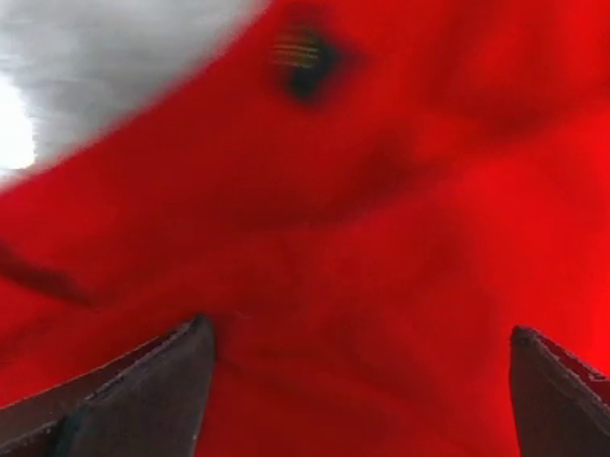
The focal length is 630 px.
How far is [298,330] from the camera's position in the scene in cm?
16.6

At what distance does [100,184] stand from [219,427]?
0.073 metres

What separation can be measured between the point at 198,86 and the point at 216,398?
0.081 meters

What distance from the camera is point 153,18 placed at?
0.449ft

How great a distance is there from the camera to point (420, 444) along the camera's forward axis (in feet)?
0.616

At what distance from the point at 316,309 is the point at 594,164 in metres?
0.082

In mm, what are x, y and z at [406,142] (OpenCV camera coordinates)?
(25, -21, 153)

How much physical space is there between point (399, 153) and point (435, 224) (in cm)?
2.1

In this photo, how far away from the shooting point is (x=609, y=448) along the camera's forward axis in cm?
7.8

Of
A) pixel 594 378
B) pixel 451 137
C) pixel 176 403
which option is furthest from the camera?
pixel 451 137

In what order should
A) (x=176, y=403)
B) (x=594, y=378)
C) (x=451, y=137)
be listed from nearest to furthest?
(x=594, y=378)
(x=176, y=403)
(x=451, y=137)

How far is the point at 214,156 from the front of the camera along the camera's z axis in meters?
0.148

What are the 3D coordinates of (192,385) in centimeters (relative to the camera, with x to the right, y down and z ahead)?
(-2.4, 3.4, 13.9)

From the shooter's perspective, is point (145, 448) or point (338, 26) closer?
point (145, 448)

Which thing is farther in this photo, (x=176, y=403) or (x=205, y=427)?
(x=205, y=427)

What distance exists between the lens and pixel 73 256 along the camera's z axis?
151 millimetres

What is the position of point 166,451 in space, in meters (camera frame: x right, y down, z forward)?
(-0.026, 0.043, 0.123)

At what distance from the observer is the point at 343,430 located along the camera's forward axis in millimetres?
181

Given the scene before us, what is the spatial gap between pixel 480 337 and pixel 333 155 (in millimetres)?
71

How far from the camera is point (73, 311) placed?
0.155m

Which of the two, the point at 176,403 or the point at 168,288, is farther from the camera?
the point at 168,288

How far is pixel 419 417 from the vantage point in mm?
185

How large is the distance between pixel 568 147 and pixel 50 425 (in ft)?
0.430
